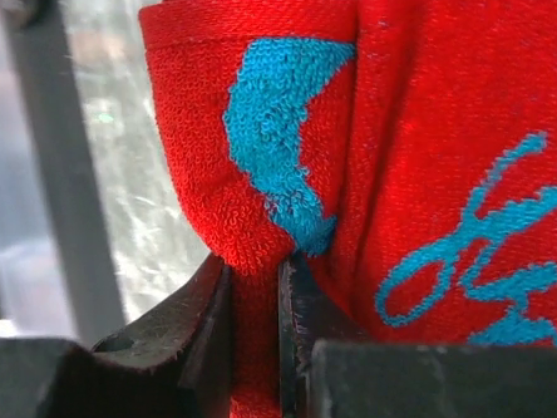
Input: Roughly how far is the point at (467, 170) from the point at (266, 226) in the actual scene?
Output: 4.8 cm
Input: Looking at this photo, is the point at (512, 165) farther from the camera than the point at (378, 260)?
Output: nope
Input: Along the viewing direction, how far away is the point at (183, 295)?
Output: 10.1 cm
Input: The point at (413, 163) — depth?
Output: 11.4 cm
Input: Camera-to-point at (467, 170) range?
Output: 10.6 cm
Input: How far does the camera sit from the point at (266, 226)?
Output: 12.1 cm
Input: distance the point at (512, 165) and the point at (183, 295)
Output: 7.2 cm
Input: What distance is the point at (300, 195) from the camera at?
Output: 12.1 cm
